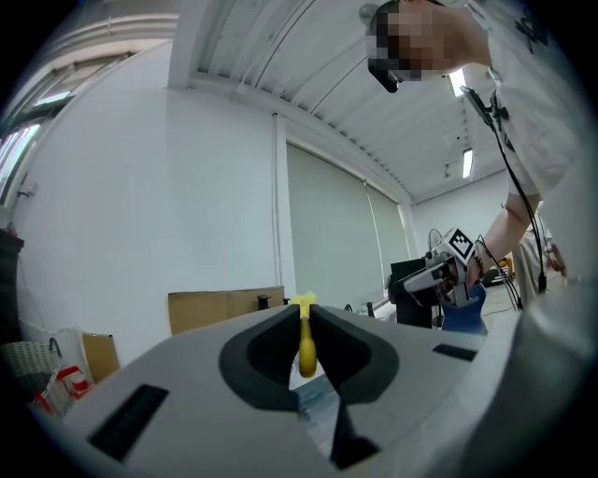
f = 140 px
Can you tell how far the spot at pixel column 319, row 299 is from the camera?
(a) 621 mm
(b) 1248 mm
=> (b)
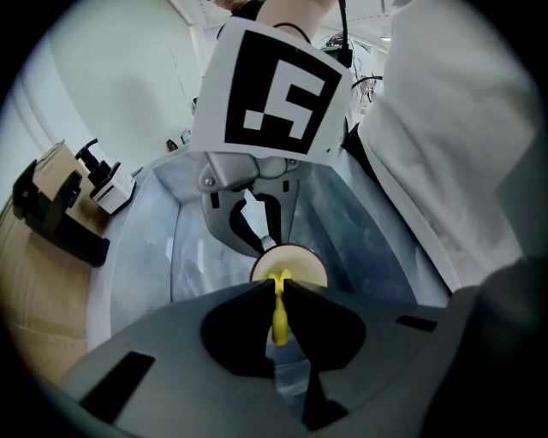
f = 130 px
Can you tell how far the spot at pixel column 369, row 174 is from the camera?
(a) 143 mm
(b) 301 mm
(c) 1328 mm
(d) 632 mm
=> (a)
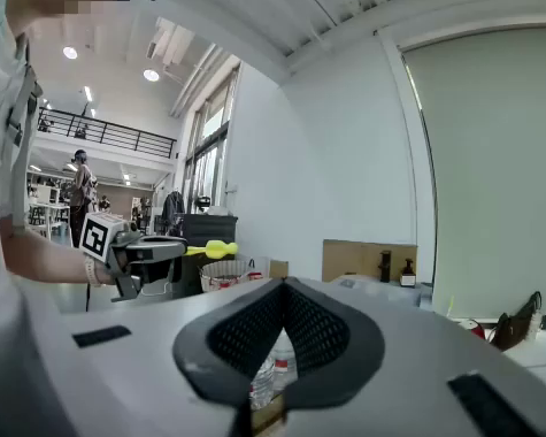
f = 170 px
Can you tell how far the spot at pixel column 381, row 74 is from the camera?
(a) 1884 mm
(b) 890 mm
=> (b)
